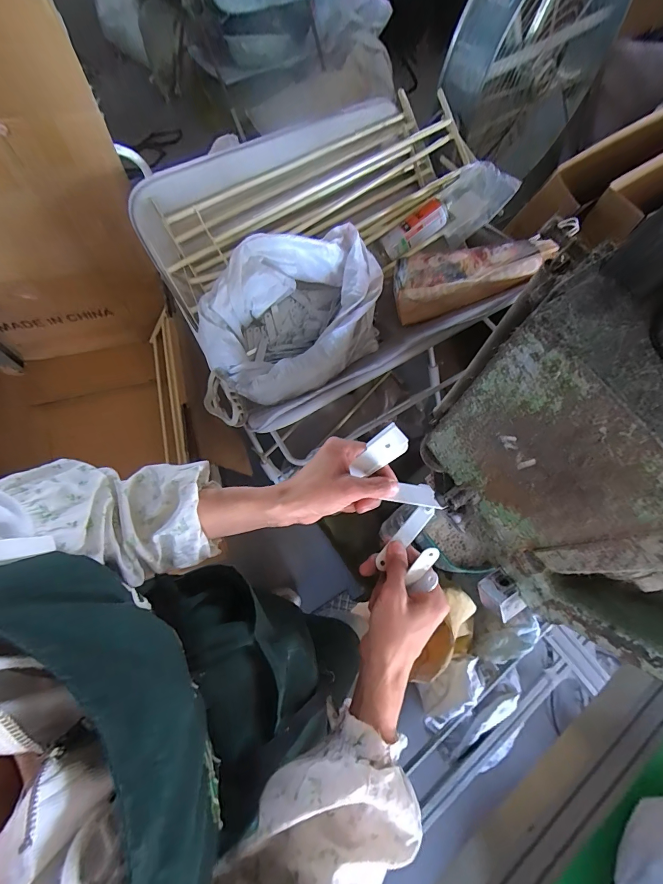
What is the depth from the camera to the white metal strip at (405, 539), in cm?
38.4
